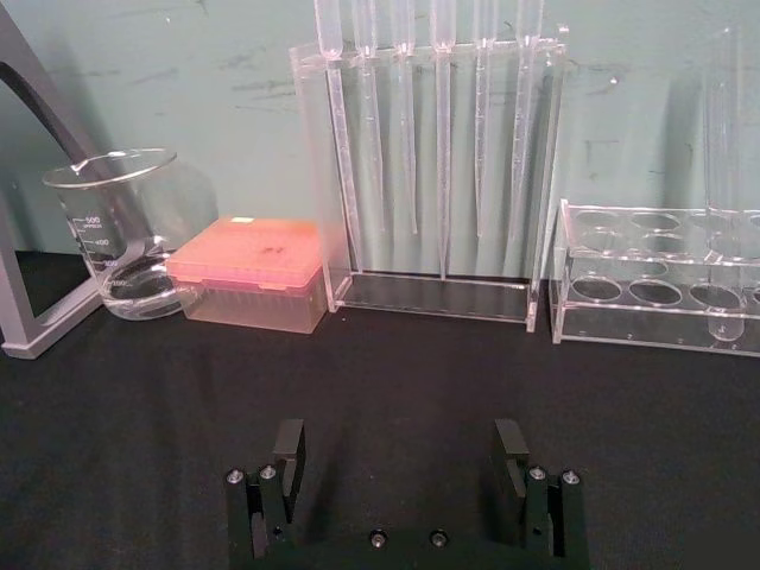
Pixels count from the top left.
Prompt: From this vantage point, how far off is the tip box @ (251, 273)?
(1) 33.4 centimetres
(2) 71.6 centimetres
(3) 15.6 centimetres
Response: 1

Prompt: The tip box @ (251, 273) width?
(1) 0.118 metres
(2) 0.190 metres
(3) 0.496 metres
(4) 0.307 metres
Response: 1

